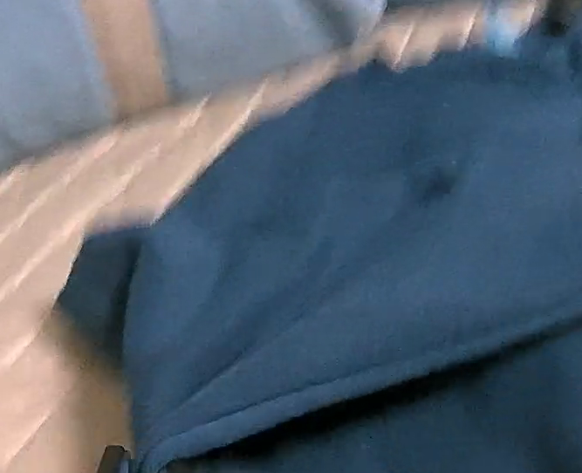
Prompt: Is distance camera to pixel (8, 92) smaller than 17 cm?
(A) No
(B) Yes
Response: (A) No

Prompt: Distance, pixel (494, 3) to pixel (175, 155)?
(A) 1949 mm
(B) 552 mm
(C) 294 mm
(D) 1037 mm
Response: (C) 294 mm

